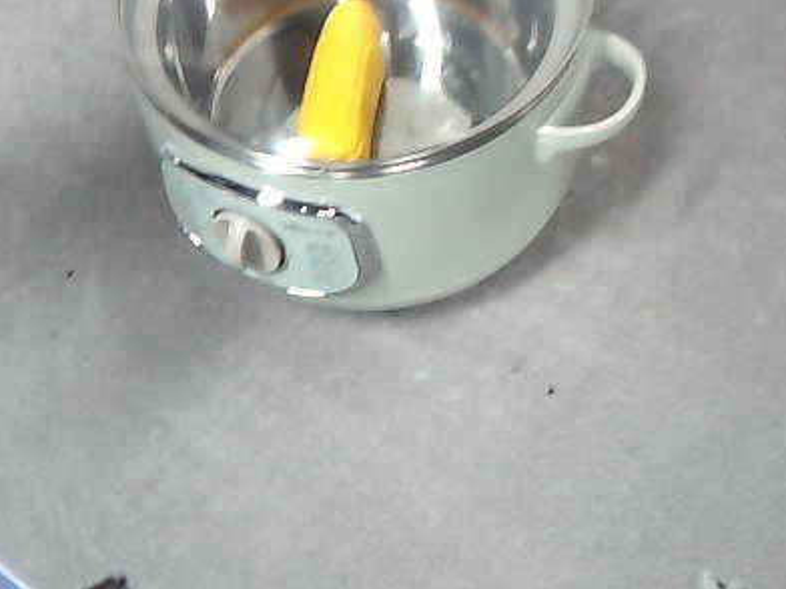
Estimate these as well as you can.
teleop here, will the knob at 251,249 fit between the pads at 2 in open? Yes
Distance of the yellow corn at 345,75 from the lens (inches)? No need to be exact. Close to 20 in.
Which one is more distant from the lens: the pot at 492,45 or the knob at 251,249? The farther one is the pot.
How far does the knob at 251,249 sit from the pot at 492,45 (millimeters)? 201 mm
